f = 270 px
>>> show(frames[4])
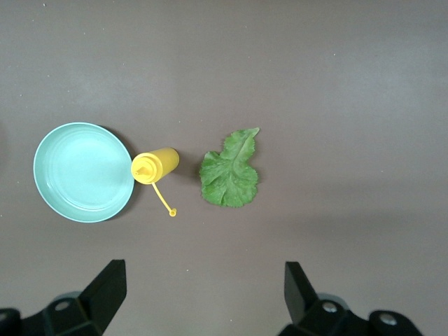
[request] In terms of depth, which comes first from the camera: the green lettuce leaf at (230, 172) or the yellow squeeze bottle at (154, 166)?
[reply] The yellow squeeze bottle
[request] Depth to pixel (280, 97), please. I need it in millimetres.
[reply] 514 millimetres
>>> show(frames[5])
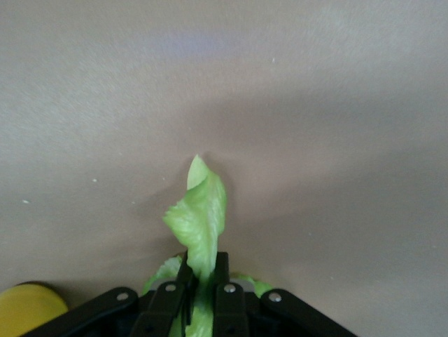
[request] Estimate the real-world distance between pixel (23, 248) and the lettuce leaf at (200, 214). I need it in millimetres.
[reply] 117 millimetres
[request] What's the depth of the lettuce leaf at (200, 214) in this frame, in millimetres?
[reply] 144 millimetres
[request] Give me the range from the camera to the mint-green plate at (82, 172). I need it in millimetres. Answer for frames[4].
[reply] 542 millimetres
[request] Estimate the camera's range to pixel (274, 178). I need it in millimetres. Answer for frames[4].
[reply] 541 millimetres
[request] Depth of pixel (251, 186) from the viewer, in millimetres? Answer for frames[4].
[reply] 536 millimetres
